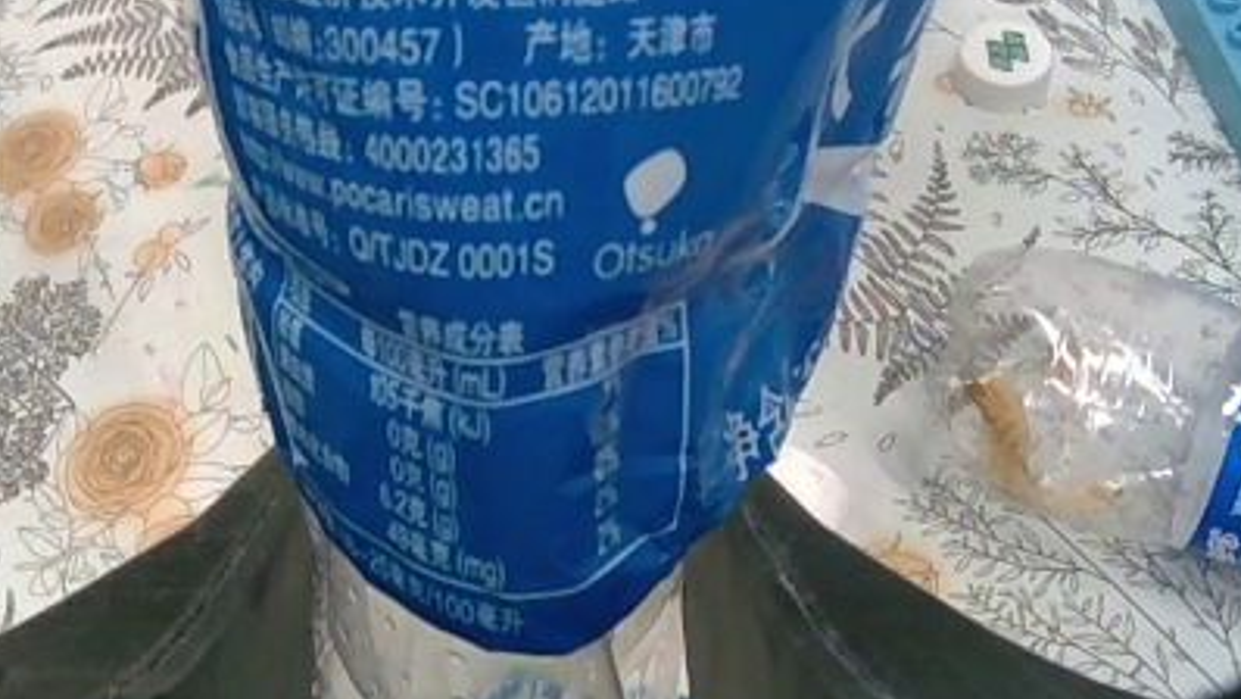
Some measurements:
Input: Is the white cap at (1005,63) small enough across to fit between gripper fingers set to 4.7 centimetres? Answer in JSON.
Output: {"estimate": true}
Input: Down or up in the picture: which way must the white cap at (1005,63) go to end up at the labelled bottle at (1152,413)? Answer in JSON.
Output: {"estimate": "down"}
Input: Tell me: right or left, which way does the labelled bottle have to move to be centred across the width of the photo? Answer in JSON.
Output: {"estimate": "left"}
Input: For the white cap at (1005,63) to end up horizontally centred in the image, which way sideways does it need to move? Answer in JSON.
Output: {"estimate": "left"}
